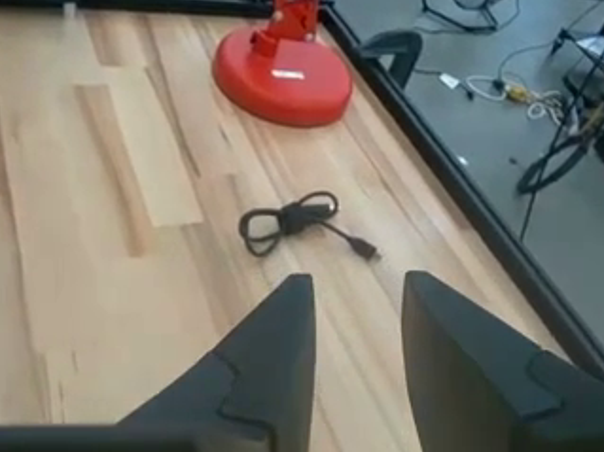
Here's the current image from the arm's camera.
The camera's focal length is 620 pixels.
Can you tell how much farther the camera is from point [167, 29] than from point [489, 233]? Measure in inches. Answer in JSON.
=> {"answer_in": 3.5}
Can you tell how much farther the camera is from point [540, 72] than from point [534, 335]? Measure in inches. Answer in JSON.
=> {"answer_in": 97.2}
Can you tell how much farther the camera is from point [415, 297] than from point [201, 398]? Measure in inches. Answer in JSON.
=> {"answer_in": 1.4}
Guess how far point [178, 29] is from the lens. Measure in inches. Answer in JSON.
=> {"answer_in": 26.0}
